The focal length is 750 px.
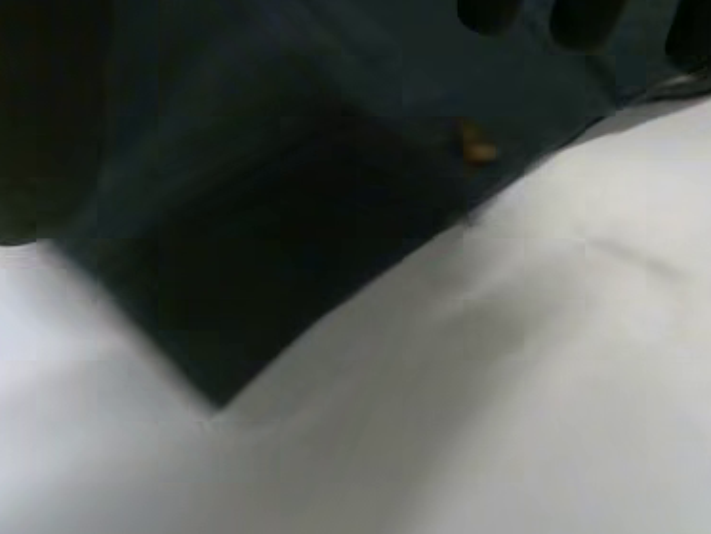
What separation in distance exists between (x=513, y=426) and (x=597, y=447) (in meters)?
0.033

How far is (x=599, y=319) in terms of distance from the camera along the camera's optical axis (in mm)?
299

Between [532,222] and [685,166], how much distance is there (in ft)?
0.320

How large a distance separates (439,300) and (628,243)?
0.312 ft

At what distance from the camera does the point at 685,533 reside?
27.0 cm

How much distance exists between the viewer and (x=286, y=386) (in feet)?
0.846

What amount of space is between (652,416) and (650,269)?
0.211 feet

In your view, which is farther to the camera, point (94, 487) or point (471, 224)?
point (471, 224)

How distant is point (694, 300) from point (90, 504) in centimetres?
24.4

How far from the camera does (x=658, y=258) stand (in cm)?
31.9

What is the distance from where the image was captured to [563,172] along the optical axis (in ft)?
1.073

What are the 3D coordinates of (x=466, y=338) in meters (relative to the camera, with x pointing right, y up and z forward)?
(0.041, -0.026, 0.281)

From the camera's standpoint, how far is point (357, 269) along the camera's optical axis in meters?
0.282

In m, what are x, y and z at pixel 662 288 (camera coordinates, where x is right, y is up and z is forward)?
(0.130, -0.009, 0.313)

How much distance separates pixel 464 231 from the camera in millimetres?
300

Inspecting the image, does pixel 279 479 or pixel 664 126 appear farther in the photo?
pixel 664 126

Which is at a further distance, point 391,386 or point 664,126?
point 664,126

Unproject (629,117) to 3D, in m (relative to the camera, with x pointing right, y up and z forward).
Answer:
(0.134, 0.073, 0.354)

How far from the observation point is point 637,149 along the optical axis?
346mm

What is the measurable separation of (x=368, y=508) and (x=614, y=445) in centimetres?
9.7

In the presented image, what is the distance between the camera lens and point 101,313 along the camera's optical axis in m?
0.253
